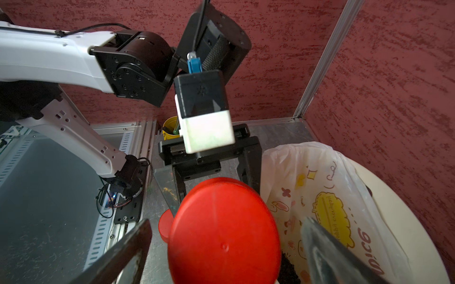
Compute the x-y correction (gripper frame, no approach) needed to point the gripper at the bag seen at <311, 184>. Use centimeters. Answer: right by 17.8 centimeters; down by 13.9 centimeters
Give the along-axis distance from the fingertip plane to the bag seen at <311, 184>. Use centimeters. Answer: 19.5 centimeters
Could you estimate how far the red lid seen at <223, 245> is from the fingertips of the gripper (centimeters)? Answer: 1.1 centimeters
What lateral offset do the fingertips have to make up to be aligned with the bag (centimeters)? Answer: right by 17.8 centimeters
